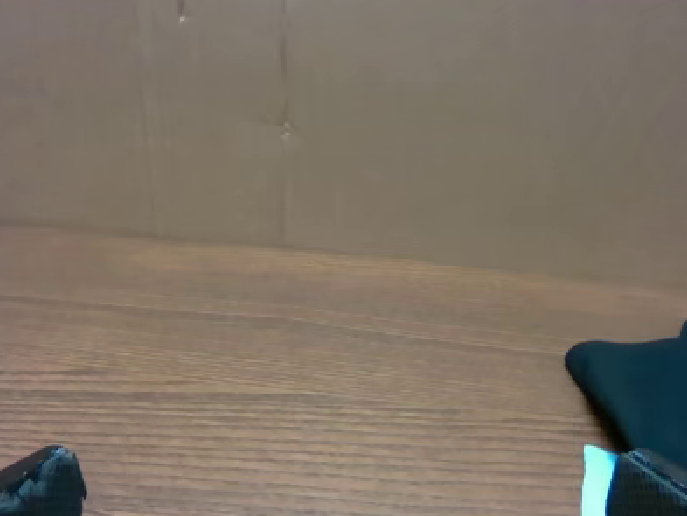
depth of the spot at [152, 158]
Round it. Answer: 62 centimeters.
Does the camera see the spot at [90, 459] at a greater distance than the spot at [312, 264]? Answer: No.
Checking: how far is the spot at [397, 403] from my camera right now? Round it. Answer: 41 centimeters.
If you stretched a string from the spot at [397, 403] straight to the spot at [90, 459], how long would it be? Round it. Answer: 20 centimeters.
